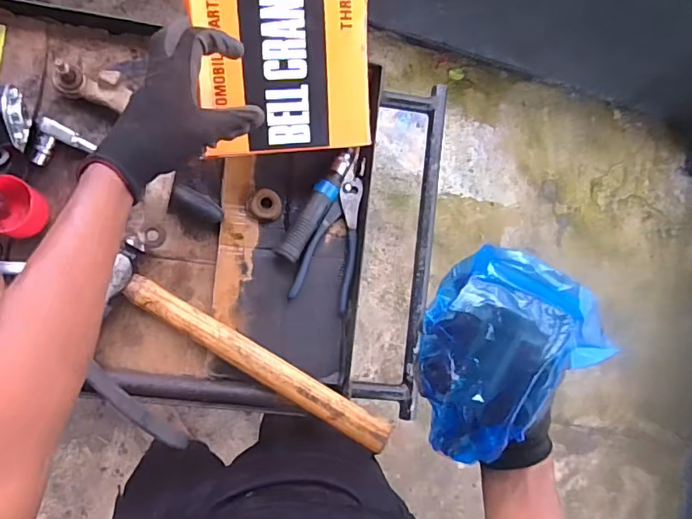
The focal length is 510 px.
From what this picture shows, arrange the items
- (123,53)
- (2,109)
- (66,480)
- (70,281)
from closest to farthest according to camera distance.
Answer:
(70,281)
(2,109)
(123,53)
(66,480)

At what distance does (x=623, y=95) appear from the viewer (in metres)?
1.596

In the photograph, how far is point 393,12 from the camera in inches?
60.11

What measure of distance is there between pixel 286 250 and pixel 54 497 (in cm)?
114.8

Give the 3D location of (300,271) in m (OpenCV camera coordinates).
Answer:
(-0.058, 0.015, 0.635)

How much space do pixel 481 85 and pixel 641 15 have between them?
1.414 ft

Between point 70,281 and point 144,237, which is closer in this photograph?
point 70,281

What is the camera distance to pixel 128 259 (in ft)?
1.935

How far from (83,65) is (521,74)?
1.408 metres

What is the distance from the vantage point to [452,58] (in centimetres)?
158.3

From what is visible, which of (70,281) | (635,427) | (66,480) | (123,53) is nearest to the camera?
(70,281)

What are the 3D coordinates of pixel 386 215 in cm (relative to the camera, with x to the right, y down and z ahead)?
(11.8, -13.0, 151.5)

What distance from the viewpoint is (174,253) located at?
62.2 centimetres

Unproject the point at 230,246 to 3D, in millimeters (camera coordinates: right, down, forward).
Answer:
(-146, -16, 630)

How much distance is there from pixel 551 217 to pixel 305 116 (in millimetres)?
1245

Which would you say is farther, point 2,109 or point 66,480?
point 66,480

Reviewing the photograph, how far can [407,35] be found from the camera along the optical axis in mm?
1566

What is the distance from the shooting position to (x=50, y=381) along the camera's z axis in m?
0.316

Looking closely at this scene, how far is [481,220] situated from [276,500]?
1241 mm

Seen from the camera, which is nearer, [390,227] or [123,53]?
[123,53]

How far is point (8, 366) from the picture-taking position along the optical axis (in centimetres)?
29.9

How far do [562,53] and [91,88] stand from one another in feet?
4.547

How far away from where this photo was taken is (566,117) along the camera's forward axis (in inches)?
63.52
